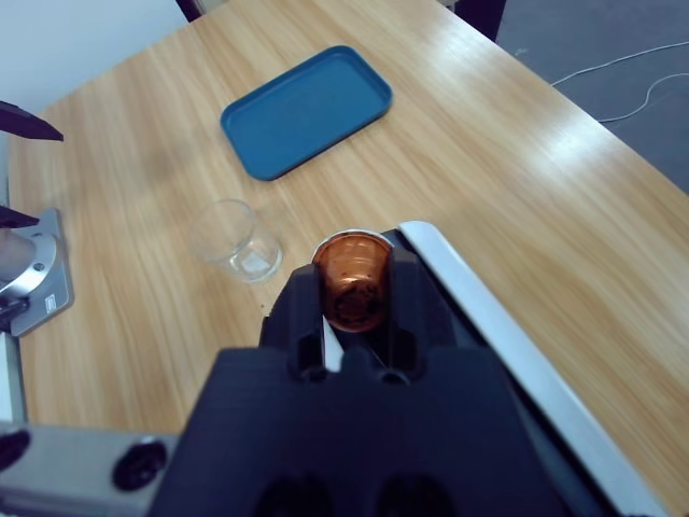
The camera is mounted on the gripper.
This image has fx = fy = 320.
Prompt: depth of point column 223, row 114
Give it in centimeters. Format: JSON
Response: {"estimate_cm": 49.4}

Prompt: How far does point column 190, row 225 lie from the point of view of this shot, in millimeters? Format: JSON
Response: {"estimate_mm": 445}

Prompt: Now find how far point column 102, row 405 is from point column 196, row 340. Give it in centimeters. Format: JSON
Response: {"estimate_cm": 13.2}

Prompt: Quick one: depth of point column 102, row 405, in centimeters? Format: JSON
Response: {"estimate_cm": 37.2}

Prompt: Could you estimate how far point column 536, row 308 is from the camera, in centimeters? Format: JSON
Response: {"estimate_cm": 32.9}

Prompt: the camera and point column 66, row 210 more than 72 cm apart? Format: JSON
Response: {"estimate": false}

